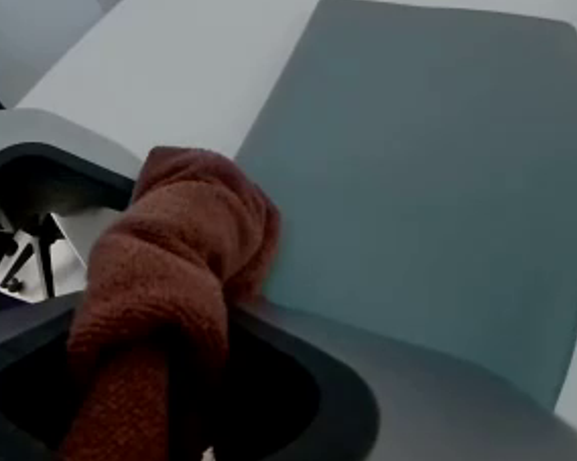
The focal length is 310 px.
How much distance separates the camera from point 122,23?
245 mm

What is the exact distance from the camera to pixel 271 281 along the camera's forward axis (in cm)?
12.9

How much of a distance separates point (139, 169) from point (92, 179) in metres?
0.023

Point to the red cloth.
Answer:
[175, 228]

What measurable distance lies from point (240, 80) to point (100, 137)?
10.0 cm

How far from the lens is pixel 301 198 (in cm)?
13.8

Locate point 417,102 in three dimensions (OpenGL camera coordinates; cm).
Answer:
(6.3, 5.5, -14.2)

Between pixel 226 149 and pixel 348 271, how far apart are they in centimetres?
8.9

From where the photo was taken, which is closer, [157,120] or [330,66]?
[330,66]

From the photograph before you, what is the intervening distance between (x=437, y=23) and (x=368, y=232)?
0.125 m

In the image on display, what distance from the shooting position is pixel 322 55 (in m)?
0.161

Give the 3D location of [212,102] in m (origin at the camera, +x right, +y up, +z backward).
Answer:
(-0.044, 0.079, -0.177)

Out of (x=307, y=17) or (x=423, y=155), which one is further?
(x=307, y=17)

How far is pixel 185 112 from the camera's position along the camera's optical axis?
17.9 cm

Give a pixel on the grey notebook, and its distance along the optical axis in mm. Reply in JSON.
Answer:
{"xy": [429, 167], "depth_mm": 132}

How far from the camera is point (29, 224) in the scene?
13.0cm

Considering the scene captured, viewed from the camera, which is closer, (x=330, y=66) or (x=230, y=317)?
(x=230, y=317)

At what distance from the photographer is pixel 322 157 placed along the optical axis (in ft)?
0.468

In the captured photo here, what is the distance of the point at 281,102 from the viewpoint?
157 millimetres
